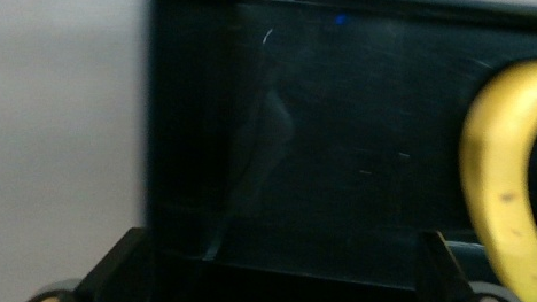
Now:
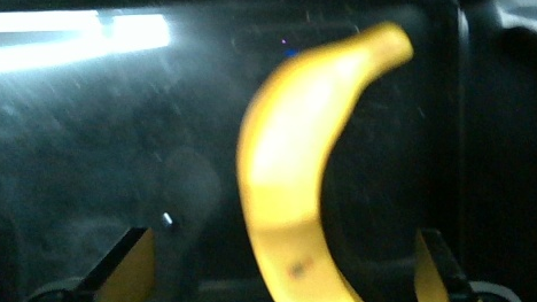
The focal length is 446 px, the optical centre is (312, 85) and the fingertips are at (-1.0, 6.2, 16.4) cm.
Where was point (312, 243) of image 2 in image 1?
[517, 183]
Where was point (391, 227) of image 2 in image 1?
out of view
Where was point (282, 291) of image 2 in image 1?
[492, 209]
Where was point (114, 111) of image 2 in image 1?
[384, 79]
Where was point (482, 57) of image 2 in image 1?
out of view
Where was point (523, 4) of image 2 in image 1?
out of view
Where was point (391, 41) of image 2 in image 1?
out of view
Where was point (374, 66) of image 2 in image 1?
out of view
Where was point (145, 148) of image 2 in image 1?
[397, 107]
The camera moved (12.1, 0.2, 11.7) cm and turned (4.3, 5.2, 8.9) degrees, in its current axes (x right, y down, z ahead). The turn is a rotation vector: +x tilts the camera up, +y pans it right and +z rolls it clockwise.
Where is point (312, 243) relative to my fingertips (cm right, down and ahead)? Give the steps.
In image 1: (517, 183)
Lens distortion: small
With the camera's turn undone = (517, 183) rotated by (-4.3, -5.2, -8.9) degrees = (488, 185)
Shift in x = 488 − 312 = 176 px
Pixels from centre = 488 − 312 = 176 px
Depth = (focal length × move right − pixels from centre × move ahead) / shift = (446 × 12.1 − 176 × 11.7) / 176 = (5396.6 − 2059.2) / 176 = 3337.4 / 176 = 19.0 cm
Right of the camera = (x − centre x) × depth / focal length = (312 − 312) × 19.0 / 446 = 0.0 cm
Down from the camera = (y − centre y) × depth / focal length = (243 − 85) × 19.0 / 446 = 6.7 cm
Offset = (right, down, depth) − fingertips = (0.0, 6.7, 19.0) − (-1.0, 6.2, 16.4) = (1.0, 0.5, 2.6) cm
Between the fingers? no
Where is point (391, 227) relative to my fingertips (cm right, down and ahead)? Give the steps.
In image 1: out of view, so can't triangulate
Depth ≈ 22.7 cm
Right of the camera = (x − centre x) × depth / focal length = (391 − 312) × 22.7 / 446 = 4.0 cm
Down from the camera = (y − centre y) × depth / focal length = (227 − 85) × 22.7 / 446 = 7.2 cm
Offset = (right, down, depth) − fingertips = (4.0, 7.2, 22.7) − (-1.0, 6.2, 16.4) = (5.0, 1.0, 6.3) cm
Between the fingers? no
